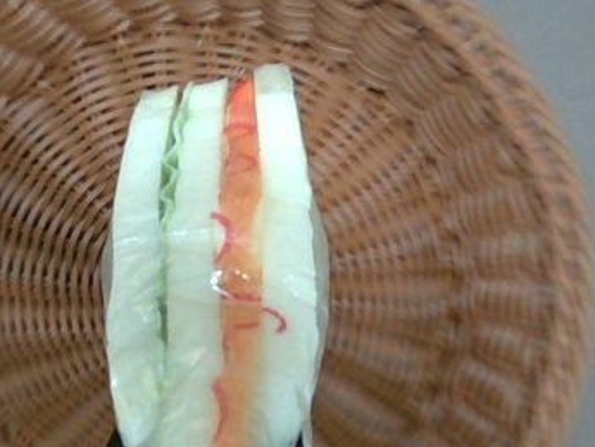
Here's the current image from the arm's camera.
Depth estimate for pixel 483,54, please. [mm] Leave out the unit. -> 237
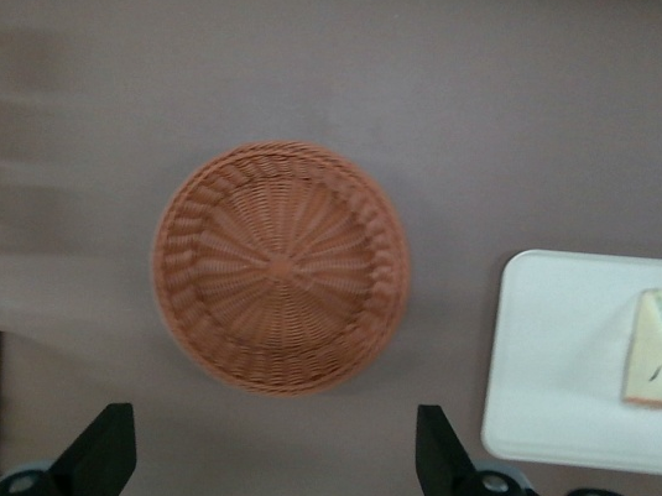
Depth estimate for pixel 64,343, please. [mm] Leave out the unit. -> 617
